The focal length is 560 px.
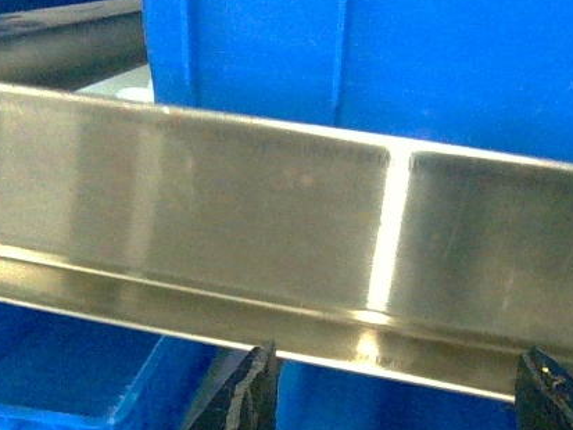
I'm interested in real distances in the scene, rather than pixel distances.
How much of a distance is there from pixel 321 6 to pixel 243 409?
0.554 ft

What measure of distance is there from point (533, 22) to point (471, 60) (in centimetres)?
2.5

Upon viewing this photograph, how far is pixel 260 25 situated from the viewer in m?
0.220

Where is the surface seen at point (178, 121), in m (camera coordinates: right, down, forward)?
(-0.038, -0.033, 0.208)

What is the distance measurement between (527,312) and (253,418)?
14.4cm

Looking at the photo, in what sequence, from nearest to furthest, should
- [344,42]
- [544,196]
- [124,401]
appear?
[544,196] < [344,42] < [124,401]

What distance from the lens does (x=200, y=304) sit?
0.227m

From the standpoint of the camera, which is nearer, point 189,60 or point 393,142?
point 393,142

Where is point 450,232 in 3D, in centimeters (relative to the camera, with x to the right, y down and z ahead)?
(5.7, 0.6, 19.3)

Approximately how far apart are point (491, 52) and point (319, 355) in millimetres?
131

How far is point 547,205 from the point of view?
182 mm

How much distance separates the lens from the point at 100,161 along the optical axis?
0.217 m

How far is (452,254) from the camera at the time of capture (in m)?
0.194

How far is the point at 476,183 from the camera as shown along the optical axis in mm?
186

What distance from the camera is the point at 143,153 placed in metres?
0.213

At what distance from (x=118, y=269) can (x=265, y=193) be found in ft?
0.242

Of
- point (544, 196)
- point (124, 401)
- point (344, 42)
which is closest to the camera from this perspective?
point (544, 196)

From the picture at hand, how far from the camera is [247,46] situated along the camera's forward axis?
8.85 inches

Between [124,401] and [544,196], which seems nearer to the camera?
[544,196]

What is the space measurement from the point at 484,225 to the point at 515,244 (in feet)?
0.041

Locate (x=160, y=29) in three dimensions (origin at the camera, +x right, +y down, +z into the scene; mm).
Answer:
(-48, -71, 228)

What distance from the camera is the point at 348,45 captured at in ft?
0.705

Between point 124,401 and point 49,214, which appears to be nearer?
point 49,214
